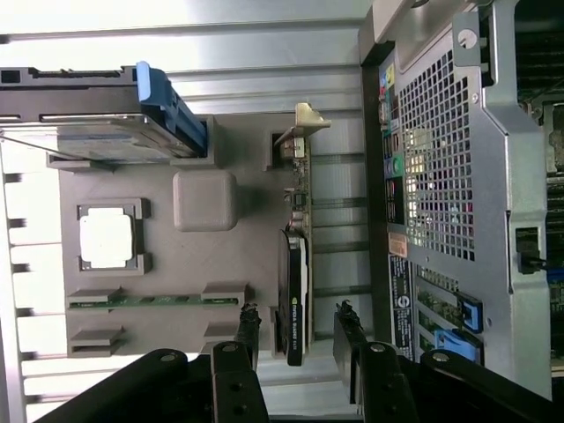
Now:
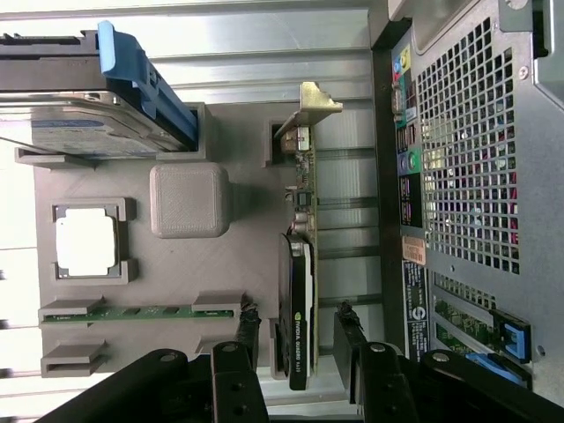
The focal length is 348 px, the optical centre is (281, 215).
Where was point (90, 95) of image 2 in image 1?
[126, 117]
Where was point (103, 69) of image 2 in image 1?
[140, 98]
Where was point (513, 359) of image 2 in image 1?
[470, 331]
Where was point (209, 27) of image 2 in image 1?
[214, 46]
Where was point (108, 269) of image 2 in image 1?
[126, 261]
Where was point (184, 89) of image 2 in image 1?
[193, 101]
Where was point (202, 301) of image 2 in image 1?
[209, 290]
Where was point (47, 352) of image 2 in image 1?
[71, 336]
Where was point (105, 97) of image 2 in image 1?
[138, 118]
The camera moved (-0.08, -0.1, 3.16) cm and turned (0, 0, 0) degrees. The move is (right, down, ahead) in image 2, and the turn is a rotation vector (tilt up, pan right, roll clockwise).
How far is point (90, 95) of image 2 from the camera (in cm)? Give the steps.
Match in image 1: (126, 117)
Lens distortion: small
Without the rotation = (126, 117) rotated by (0, 0, 0) degrees = (126, 117)
Disparity in x = 126 - 90 = 36 px
Pixels from centre = 126 - 281 = -155 px
Depth = (focal length * move right - pixels from centre * move ahead) / disparity = (348 * (-0.08) - (-155) * 3.16) / 36 = (-27.84 - (-489.8)) / 36 = 461.96 / 36 = 12.8 cm
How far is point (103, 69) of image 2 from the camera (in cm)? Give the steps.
Match in image 1: (140, 98)
Lens distortion: small
Without the rotation = (140, 98) rotated by (0, 0, 0) degrees = (140, 98)
Disparity in x = 140 - 103 = 37 px
Pixels from centre = 140 - 281 = -141 px
Depth = (focal length * move right - pixels from centre * move ahead) / disparity = (348 * (-0.08) - (-141) * 3.16) / 37 = (-27.84 - (-445.56)) / 37 = 417.72 / 37 = 11.3 cm
